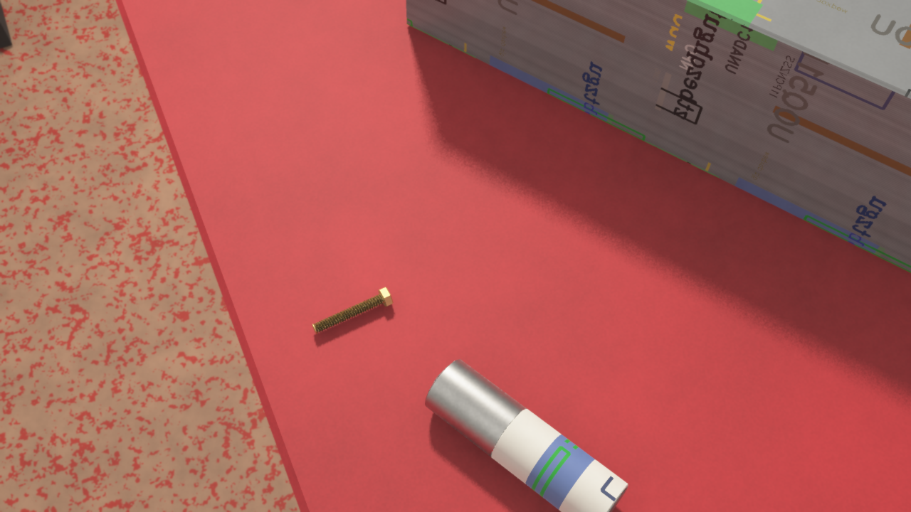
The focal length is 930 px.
depth to the battery located at column 522, row 442: 21.3 cm
the bolt located at column 354, row 310 camera range: 24.2 cm
camera range gap the spot at column 623, row 112 over the spot at column 883, row 6: 4.4 cm
